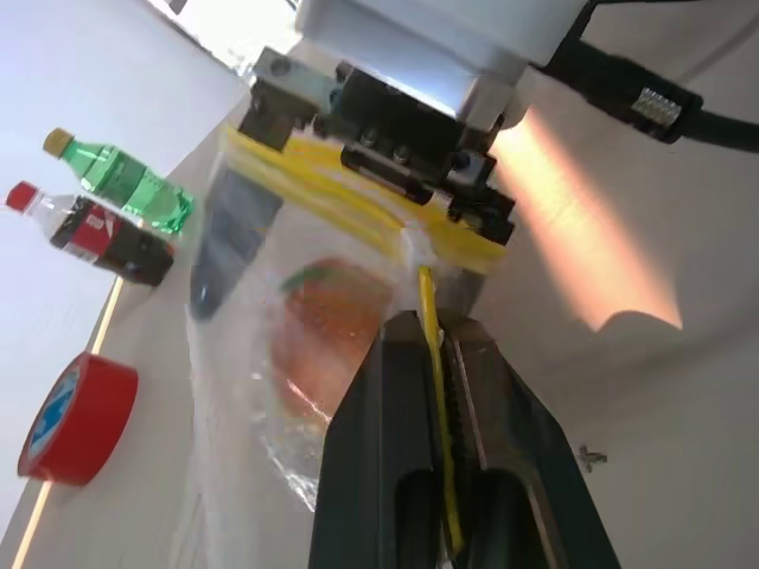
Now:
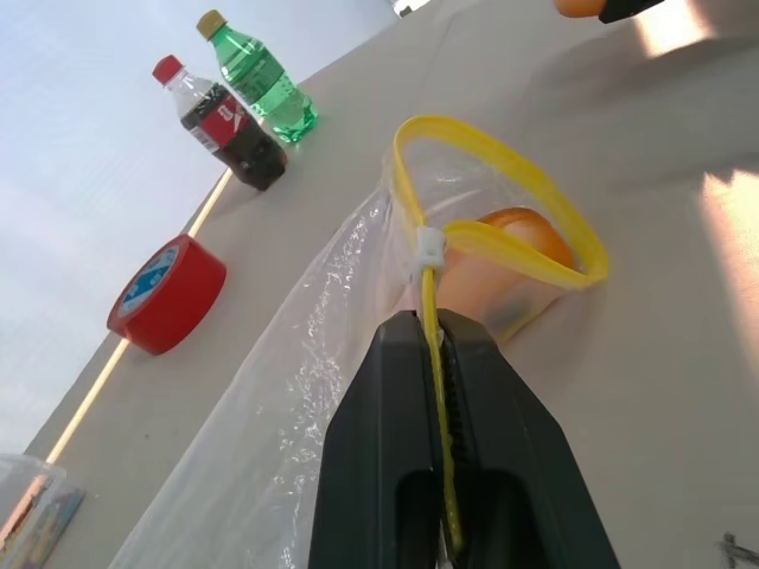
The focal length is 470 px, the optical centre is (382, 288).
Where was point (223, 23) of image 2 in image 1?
[70, 138]
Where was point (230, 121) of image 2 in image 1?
[102, 228]
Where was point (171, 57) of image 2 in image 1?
[22, 183]
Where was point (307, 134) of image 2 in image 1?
[187, 220]
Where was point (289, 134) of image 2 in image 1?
[169, 224]
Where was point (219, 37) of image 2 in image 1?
[70, 152]
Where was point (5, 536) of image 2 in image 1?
out of view
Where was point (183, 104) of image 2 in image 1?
[48, 225]
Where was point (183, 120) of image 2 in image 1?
[52, 240]
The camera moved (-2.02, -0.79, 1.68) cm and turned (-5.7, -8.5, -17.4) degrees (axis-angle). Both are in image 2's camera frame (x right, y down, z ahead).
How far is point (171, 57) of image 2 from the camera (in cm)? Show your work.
Match in image 1: (22, 183)
Lens distortion: too large to triangulate
Depth: about 49.6 cm
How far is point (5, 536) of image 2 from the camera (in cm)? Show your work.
Match in image 1: out of view, so can't triangulate
Depth: about 30.7 cm
